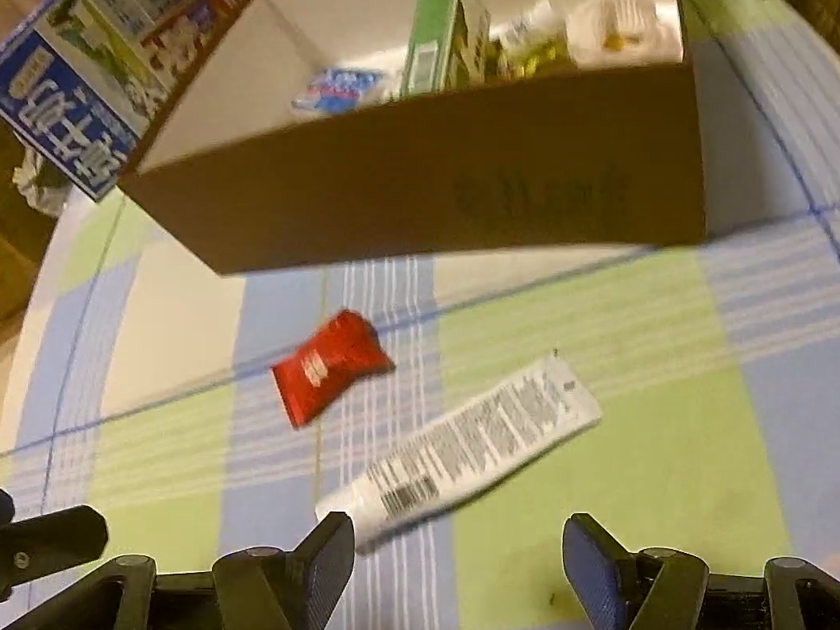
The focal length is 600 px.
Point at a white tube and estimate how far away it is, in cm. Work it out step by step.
Location: (460, 446)
Endpoints: (434, 419), (479, 496)
Apparent size = √((479 − 434)² + (496 − 419)²) = 89 px
Actual size ≈ 4.3 cm
Depth = focal length × actual size / apparent size = 600 × 4.3 / 89 = 29.0 cm
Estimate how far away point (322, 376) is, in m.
0.320
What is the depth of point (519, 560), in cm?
25.5
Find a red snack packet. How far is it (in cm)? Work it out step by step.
Location: (328, 366)
Endpoints: (280, 395), (377, 333)
Apparent size = √((377 − 280)² + (395 − 333)²) = 115 px
Actual size ≈ 6.7 cm
Depth = focal length × actual size / apparent size = 600 × 6.7 / 115 = 35.0 cm
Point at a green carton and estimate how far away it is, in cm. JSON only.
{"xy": [440, 41], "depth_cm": 33.6}
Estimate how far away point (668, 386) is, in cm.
26.5
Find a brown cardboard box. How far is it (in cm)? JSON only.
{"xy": [460, 191], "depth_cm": 28.7}
